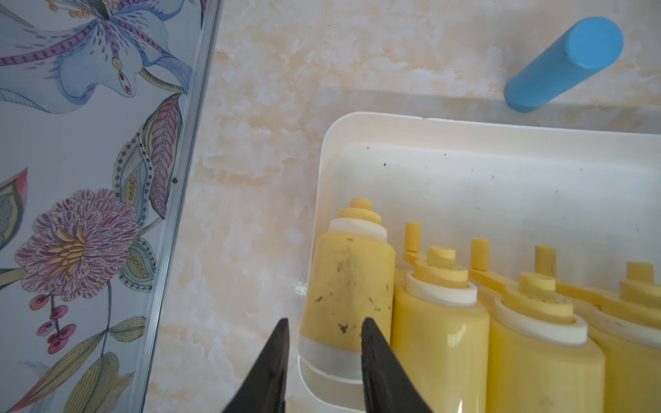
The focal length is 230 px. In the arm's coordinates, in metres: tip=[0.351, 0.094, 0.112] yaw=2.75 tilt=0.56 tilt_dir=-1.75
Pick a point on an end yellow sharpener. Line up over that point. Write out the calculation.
End yellow sharpener: pixel (348, 279)
Where the gripper would land: (332, 315)
Gap right in the picture ≈ 0.007 m
Gap up in the picture ≈ 0.016 m
Picture right, in the arm's axes = (cos(yaw), sin(yaw)) = (cos(2.75), sin(2.75)) = (-0.924, 0.382)
Picture up, in the arm's axes = (-sin(yaw), cos(yaw)) = (-0.382, -0.924)
Move = gap right · picture right + gap up · picture up = 0.007 · (-0.924, 0.382) + 0.016 · (-0.382, -0.924) = (-0.013, -0.012) m
New position = tip + move = (0.351, 0.094) + (-0.013, -0.012) = (0.338, 0.082) m
Length of the move = √((-0.013)² + (-0.012)²) = 0.018 m
Lined up before moving (within 0.02 m)? 0.018 < 0.02, so yes
